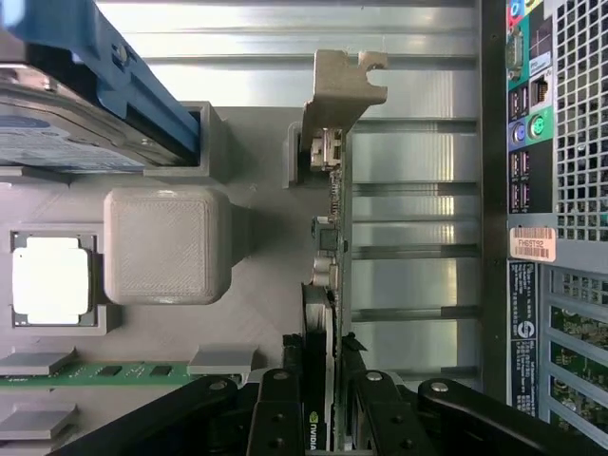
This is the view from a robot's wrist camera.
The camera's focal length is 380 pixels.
1. Compare the depth of point (202, 227) and the gpu at pixel (330, 271); which is closer to the camera? Answer in a sentence.
In the comparison between point (202, 227) and the gpu at pixel (330, 271), the closer to the camera is point (202, 227).
2. hey which is further back, point (457, 344) or point (209, 161)
Answer in a sentence.
Between point (457, 344) and point (209, 161), the greater distance from the camera belongs to point (457, 344).
3. Is point (517, 139) farther from the camera than point (115, 255)? True or false?
true
4. What's the range from the camera to point (289, 149), in centimeters? Tell me briefly.
The distance between the lens and point (289, 149) is 19.1 cm.
5. From this vantage point, how far off is point (434, 428), in centimeters? Answer in a sentence.
In this image, the depth of point (434, 428) is roughly 9.5 cm.
6. Please determine how far apart point (202, 227) and the gpu at pixel (330, 271) are. Give it in centimeters. Answer in a sentence.
The distance of point (202, 227) from the gpu at pixel (330, 271) is about 7.1 cm.
